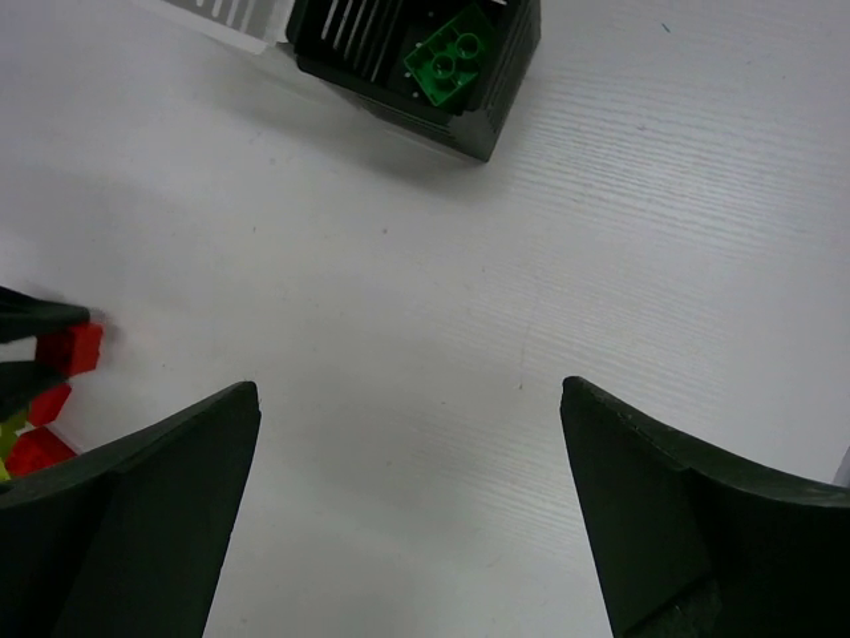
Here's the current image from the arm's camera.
If I put my fingers on the left side of the small red studded plastic brick near (69, 351), from the camera's view, are they between the small red studded plastic brick near (69, 351) and the green brick near (449, 59)? Answer in JSON. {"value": "no"}
Which direction, as seen by the camera, would carry the green brick near (449, 59) toward the small red studded plastic brick near (69, 351) rather than away from it: right or left? Answer in JSON. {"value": "left"}
